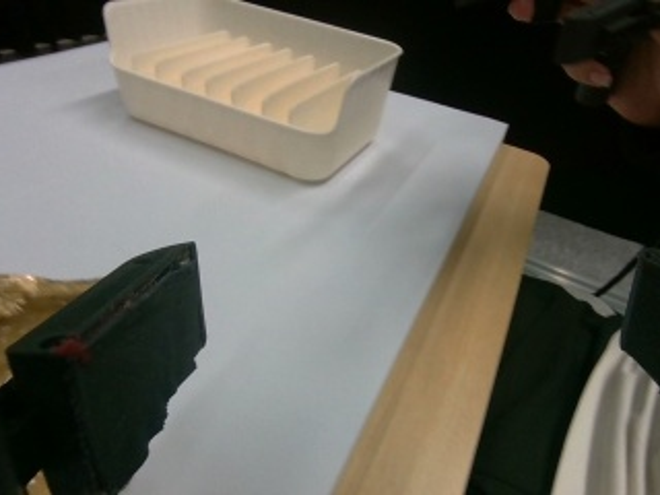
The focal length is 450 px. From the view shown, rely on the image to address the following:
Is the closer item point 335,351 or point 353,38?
point 335,351

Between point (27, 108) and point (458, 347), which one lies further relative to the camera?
point (27, 108)

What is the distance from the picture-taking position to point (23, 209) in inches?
12.53

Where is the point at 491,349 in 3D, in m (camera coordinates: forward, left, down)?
(0.281, -0.105, 0.066)

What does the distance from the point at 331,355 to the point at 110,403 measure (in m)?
0.189

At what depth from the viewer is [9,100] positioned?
0.442 metres

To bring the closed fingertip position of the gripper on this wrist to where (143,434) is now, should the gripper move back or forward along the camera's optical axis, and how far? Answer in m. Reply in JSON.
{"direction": "back", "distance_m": 0.042}

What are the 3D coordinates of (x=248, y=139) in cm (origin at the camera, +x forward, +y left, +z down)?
(37.1, 6.5, -8.8)

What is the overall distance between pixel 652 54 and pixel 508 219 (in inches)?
6.66

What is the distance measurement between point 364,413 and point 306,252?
124mm

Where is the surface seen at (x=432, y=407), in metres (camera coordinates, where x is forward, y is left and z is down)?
(0.236, -0.055, 0.086)

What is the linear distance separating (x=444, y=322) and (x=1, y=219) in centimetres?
29.7

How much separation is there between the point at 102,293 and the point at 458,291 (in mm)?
284

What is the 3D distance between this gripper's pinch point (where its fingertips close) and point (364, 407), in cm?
13.3

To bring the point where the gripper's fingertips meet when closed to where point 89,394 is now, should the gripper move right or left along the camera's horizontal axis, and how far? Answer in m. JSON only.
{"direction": "left", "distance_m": 0.050}

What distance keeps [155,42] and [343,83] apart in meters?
0.189

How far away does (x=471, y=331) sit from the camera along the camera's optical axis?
292mm

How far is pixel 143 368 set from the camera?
69 millimetres

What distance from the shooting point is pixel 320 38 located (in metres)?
0.434

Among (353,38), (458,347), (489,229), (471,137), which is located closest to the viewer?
(458,347)

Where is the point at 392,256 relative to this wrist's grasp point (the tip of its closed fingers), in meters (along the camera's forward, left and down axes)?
(0.203, -0.025, -0.001)

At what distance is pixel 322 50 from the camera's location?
0.437m

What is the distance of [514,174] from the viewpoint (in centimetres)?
47.0

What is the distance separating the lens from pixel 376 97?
390 mm

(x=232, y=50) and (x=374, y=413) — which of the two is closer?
(x=374, y=413)

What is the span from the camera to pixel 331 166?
0.369 m

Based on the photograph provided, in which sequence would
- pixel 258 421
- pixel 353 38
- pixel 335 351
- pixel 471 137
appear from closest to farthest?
pixel 258 421 < pixel 335 351 < pixel 353 38 < pixel 471 137
